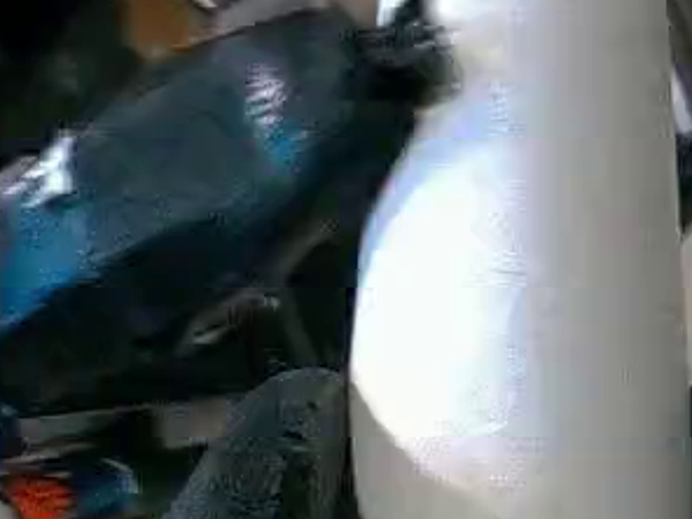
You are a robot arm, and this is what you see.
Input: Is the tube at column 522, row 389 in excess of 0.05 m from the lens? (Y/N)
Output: Y.
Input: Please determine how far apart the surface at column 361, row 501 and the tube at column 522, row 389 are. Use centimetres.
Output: 2.0 cm.
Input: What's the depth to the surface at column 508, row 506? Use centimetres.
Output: 8.5 cm.
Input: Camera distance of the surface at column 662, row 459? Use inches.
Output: 3.5 in.
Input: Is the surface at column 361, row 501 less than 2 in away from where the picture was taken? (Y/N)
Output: N.
